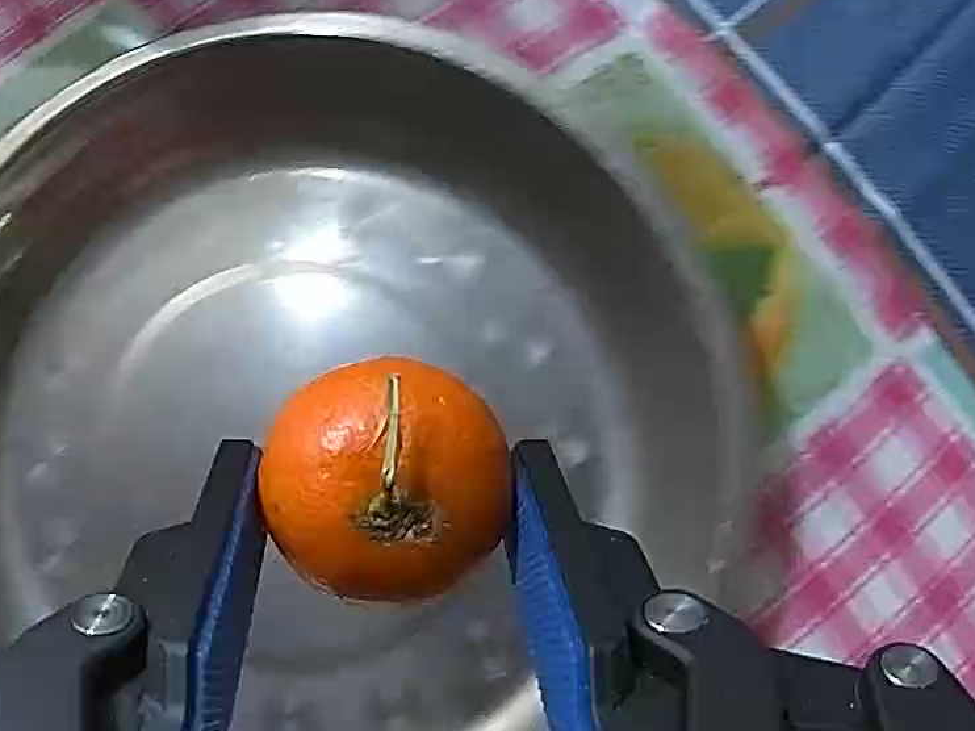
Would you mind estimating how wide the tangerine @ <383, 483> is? approx. 35 millimetres
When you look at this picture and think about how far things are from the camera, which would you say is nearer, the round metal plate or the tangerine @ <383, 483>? the tangerine
